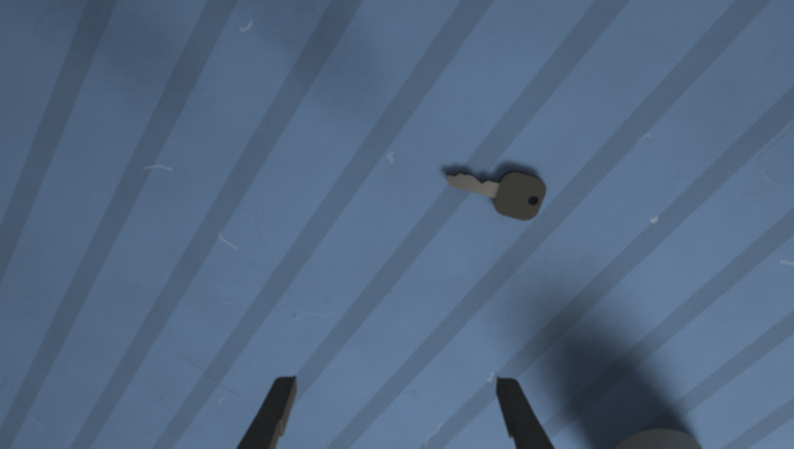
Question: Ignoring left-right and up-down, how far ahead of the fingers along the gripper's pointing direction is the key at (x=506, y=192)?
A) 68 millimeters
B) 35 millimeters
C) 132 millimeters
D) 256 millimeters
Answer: A

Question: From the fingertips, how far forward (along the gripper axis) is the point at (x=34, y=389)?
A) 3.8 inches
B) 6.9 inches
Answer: A

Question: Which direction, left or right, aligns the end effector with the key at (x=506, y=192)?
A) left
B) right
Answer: B

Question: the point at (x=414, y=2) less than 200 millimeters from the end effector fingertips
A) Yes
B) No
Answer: A

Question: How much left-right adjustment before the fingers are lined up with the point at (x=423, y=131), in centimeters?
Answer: Right by 1.0 centimeters

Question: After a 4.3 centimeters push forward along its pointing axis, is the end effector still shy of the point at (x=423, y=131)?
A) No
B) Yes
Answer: B

